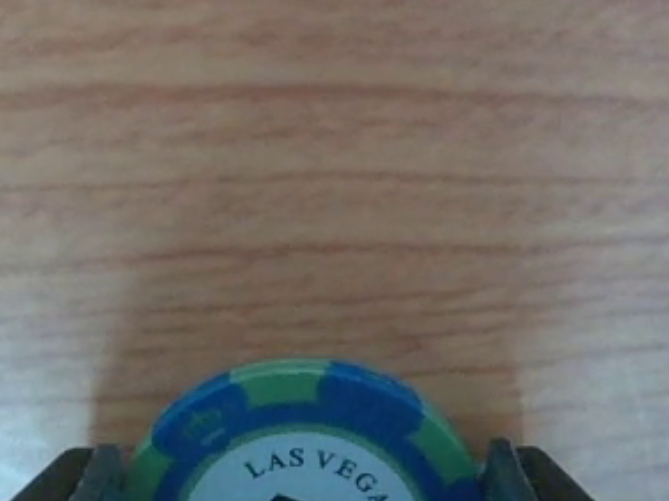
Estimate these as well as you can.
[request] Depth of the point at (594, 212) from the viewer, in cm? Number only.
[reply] 9.2
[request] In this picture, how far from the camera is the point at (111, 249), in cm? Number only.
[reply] 9.2
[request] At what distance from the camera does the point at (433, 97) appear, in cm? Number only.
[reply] 8.8
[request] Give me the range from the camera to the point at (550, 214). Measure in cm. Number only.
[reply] 9.2
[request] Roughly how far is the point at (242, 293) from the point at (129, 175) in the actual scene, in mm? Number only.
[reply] 17
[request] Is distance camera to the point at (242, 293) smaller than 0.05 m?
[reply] no
